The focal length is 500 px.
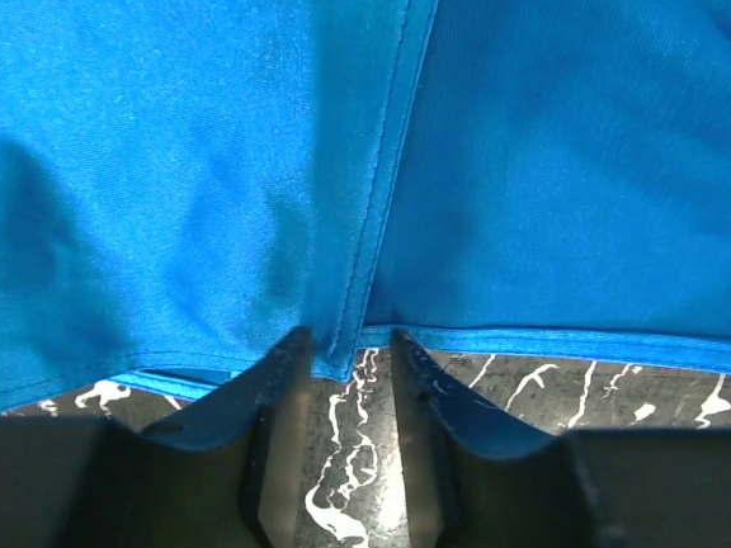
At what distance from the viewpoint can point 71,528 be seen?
35mm

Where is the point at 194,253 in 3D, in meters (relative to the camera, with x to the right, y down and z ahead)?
(-0.046, -0.006, 0.134)

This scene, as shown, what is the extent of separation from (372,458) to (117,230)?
0.114m

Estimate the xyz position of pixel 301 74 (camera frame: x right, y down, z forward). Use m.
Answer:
(-0.014, -0.044, 0.108)

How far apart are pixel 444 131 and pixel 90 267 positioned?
99 mm

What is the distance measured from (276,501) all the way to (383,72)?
0.094m

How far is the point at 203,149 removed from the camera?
0.119m

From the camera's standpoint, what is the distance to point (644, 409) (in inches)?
6.23

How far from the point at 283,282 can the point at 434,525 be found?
0.079 m

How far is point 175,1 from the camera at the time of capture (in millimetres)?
99

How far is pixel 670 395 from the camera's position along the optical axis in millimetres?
155

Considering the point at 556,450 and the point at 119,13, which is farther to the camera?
the point at 119,13

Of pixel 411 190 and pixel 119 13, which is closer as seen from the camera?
pixel 119 13

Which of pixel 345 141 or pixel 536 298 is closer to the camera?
pixel 345 141

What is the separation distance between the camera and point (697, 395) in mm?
154

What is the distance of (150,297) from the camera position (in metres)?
0.139

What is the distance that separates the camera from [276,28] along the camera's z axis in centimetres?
10.2

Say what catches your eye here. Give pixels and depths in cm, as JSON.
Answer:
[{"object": "napkin", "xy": [180, 159], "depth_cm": 12.0}]
